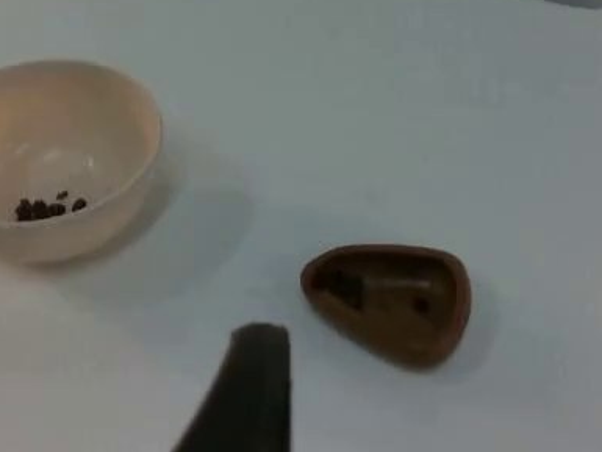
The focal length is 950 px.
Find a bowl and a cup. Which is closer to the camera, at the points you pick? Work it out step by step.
Bowl: at (36, 136), depth ≈ 62.4 cm
Cup: at (391, 304), depth ≈ 53.9 cm
Compare the depths: 53.9 < 62.4
Closer to the camera: cup
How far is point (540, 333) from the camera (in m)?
0.53
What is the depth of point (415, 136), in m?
0.66
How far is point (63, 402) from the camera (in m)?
0.50
